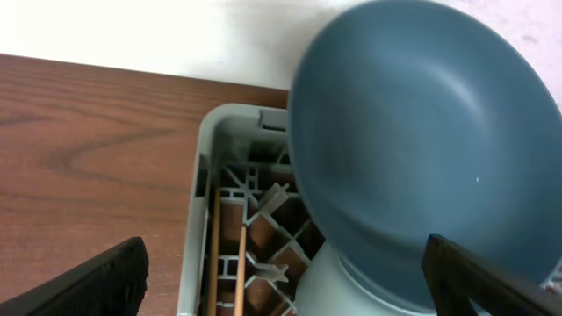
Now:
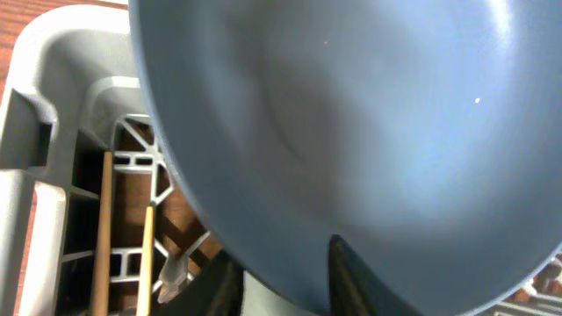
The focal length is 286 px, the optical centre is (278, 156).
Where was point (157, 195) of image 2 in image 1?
[247, 219]
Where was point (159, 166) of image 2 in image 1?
[248, 198]
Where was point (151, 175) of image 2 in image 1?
[243, 204]
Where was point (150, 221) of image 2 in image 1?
[244, 236]
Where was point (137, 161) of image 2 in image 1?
[234, 195]
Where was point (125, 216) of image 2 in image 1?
[223, 233]
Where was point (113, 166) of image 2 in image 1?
[220, 197]
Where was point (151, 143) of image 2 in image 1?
[243, 182]
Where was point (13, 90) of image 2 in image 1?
[199, 154]
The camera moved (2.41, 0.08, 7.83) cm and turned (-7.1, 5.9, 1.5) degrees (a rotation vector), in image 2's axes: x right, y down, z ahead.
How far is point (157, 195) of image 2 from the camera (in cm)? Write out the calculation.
Match in image 1: (247, 219)
Lens distortion: small
With the camera's turn undone = (247, 219) rotated by (7.1, -5.9, -1.5) degrees = (219, 185)
Shift in x = 219 - 157 = 62 px
Pixels from centre = 219 - 278 = -59 px
Depth = (focal length × move right - pixels from centre × move ahead) / shift = (286 × 2.41 - (-59) × 7.83) / 62 = (689.26 - (-461.97)) / 62 = 1151.23 / 62 = 18.6 cm
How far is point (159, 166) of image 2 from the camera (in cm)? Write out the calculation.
Match in image 1: (248, 198)
Lens distortion: small
With the camera's turn undone = (248, 198) rotated by (7.1, -5.9, -1.5) degrees = (219, 164)
Shift in x = 219 - 159 = 60 px
Pixels from centre = 219 - 278 = -59 px
Depth = (focal length × move right - pixels from centre × move ahead) / shift = (286 × 2.41 - (-59) × 7.83) / 60 = (689.26 - (-461.97)) / 60 = 1151.23 / 60 = 19.2 cm
